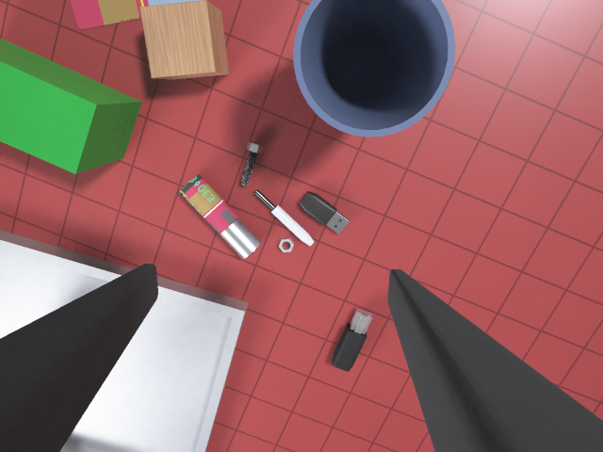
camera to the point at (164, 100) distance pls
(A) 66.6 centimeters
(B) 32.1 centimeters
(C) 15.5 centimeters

B

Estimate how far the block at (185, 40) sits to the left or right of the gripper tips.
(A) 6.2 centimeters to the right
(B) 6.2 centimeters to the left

B

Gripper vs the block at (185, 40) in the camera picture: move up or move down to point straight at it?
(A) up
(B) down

A

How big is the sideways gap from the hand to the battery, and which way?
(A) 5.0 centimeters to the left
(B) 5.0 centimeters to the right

A

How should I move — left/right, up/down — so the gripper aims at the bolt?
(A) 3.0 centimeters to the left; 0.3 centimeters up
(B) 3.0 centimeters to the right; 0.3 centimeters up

A

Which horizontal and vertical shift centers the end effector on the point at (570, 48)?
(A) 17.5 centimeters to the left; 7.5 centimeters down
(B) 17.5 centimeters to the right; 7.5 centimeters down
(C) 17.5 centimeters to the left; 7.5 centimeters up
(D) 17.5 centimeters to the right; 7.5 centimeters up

D

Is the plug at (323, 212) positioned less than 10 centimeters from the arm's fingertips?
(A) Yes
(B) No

B

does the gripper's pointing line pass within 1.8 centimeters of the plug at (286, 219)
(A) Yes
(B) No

B

